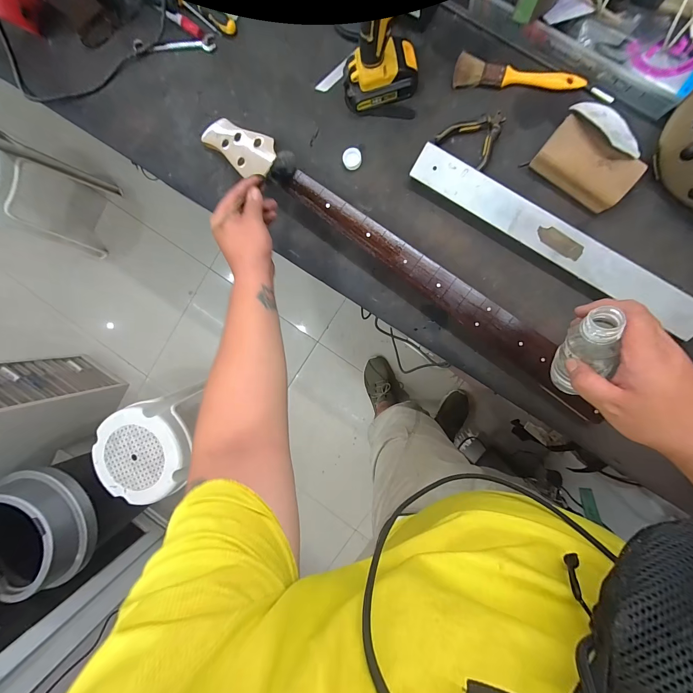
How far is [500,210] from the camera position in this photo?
17.96 inches

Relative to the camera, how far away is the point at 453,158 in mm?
459

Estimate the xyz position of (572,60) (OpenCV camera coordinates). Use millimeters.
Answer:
(335, -425, 448)

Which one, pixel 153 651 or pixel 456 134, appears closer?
pixel 153 651

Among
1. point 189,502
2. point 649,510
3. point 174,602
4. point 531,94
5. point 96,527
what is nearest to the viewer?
point 174,602

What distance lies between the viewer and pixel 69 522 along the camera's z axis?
914 millimetres

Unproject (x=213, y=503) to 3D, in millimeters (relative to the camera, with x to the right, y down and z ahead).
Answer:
(-110, 130, 249)

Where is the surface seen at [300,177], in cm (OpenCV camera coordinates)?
(-7.5, -27.5, 49.2)

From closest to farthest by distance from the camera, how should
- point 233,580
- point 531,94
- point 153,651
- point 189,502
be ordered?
point 153,651 < point 233,580 < point 189,502 < point 531,94

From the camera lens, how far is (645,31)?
1.328 ft

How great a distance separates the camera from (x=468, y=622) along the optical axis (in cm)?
19.4

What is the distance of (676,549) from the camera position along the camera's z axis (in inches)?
7.41

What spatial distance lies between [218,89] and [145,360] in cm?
135.5

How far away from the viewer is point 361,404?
1.315 m

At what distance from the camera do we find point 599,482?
87.7 cm

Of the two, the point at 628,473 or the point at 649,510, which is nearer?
the point at 628,473

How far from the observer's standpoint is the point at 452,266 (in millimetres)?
501

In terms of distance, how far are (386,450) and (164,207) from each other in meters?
1.358

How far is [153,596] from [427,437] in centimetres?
52.3

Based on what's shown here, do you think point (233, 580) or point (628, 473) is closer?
point (233, 580)

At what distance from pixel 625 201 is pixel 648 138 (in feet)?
0.277

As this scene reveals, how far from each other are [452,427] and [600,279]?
807 millimetres

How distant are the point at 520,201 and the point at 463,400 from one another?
87.5 centimetres
